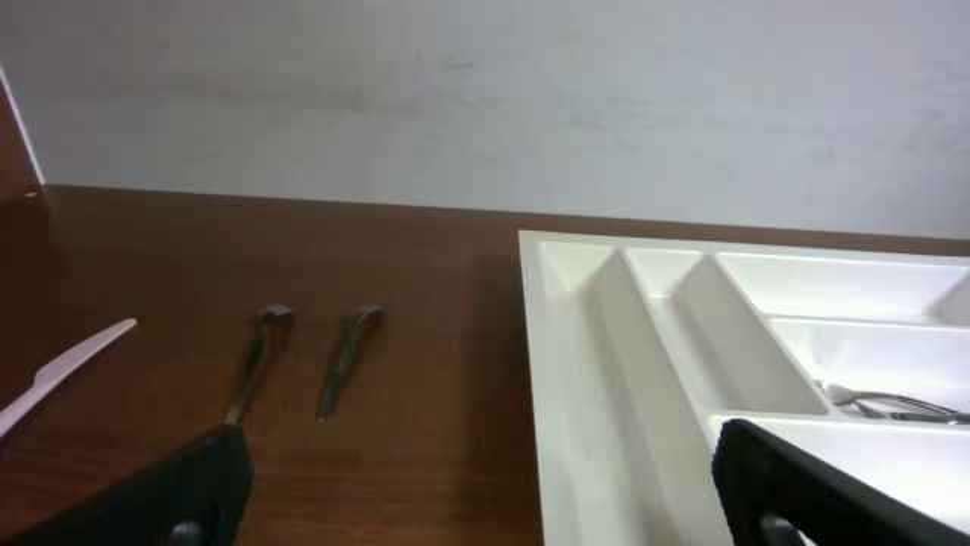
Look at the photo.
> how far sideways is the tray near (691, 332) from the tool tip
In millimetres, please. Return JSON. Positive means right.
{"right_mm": 179}
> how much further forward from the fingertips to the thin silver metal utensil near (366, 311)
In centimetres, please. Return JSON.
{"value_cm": 29.2}
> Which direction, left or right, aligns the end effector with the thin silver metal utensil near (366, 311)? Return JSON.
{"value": "left"}
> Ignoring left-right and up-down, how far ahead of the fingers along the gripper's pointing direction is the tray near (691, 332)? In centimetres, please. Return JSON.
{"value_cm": 29.2}
